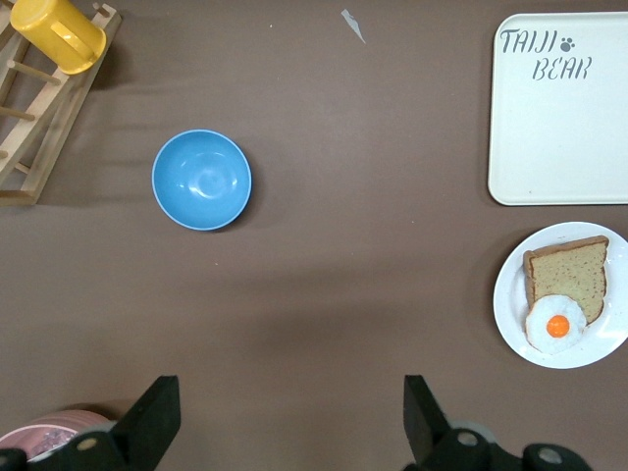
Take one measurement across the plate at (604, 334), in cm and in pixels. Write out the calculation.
Real span ≈ 22.0 cm
Opposite edges: (560, 224), (560, 368)
Apparent span = 368 − 224 = 144 px
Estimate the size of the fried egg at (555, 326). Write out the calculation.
Real span ≈ 8.6 cm
Opposite edges: (541, 298), (566, 348)
Apparent span = √((566 − 541)² + (348 − 298)²) = 56 px
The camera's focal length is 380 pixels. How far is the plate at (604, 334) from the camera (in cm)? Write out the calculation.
Depth = focal length × real span / apparent span = 380 × 22.0 / 144 = 58.1 cm
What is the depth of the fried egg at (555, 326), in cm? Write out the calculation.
Depth = focal length × real span / apparent span = 380 × 8.6 / 56 = 58.4 cm
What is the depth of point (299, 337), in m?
0.590
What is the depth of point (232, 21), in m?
0.534
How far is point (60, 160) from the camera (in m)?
0.558
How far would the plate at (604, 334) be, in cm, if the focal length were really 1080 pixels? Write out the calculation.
Depth = focal length × real span / apparent span = 1080 × 22.0 / 144 = 165.0 cm
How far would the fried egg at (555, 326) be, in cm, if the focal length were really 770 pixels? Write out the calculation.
Depth = focal length × real span / apparent span = 770 × 8.6 / 56 = 118.2 cm
